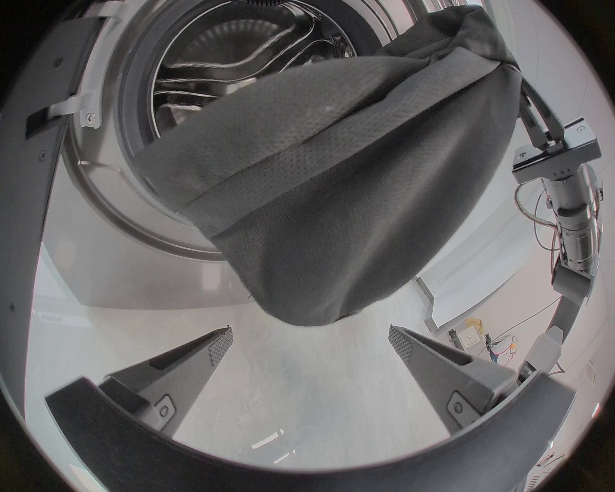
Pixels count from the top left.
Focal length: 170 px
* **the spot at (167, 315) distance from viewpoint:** 31.7 cm
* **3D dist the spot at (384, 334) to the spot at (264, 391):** 76.2 cm
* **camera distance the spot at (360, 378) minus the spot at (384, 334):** -30.3 cm
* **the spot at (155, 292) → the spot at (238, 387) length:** 29.3 cm
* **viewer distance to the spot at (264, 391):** 33.7 cm
